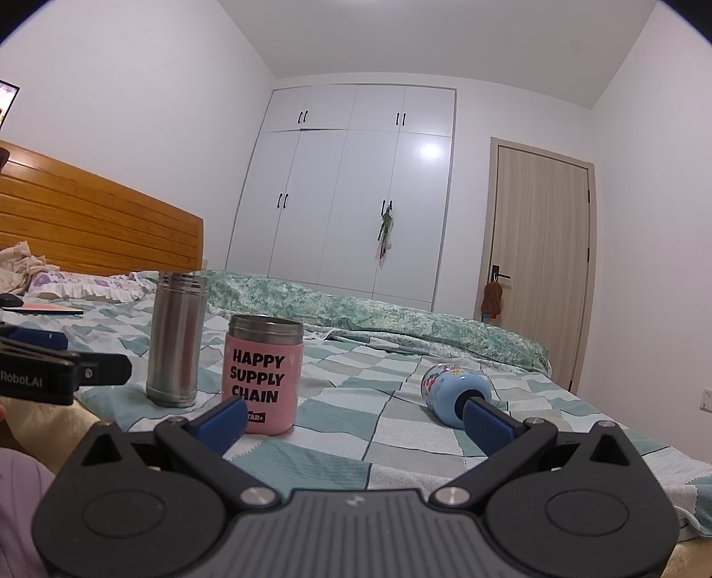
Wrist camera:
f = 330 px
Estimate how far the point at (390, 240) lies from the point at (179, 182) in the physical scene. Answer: approx 1.6 meters
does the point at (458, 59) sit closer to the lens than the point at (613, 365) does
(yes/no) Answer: no
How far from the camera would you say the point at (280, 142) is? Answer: That's 2.6 meters.
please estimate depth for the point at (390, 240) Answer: I'd say 2.4 meters.
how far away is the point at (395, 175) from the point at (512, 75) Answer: Around 1.5 meters, point to point.
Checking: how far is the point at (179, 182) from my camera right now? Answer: The camera is 1.9 meters from the point at (179, 182).
